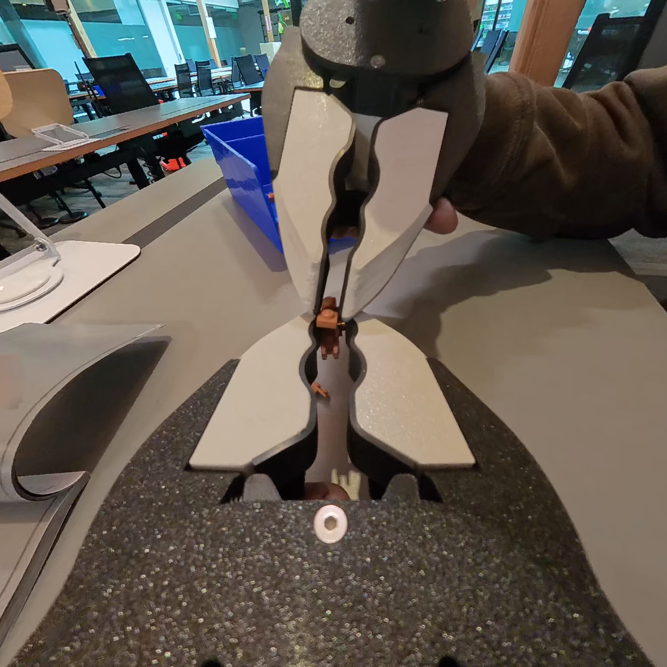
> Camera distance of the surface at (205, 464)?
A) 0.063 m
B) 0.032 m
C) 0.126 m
A
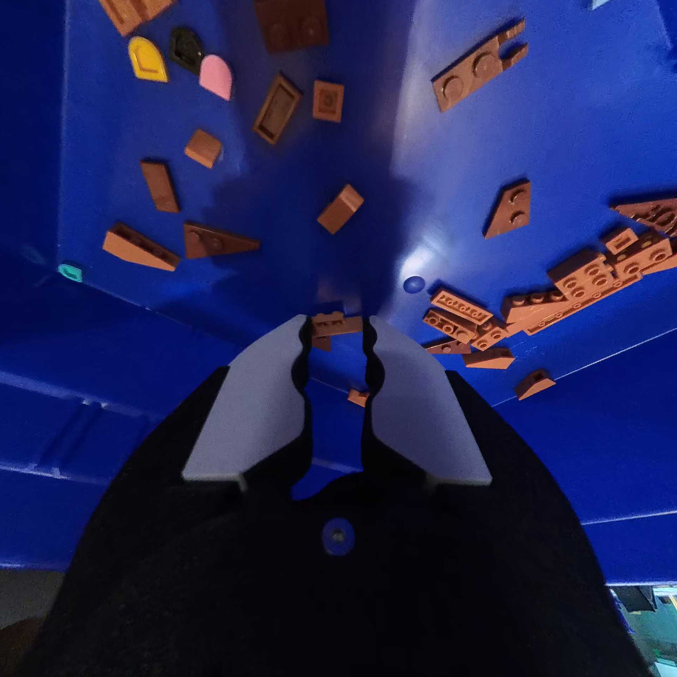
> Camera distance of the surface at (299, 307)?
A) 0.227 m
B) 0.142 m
B
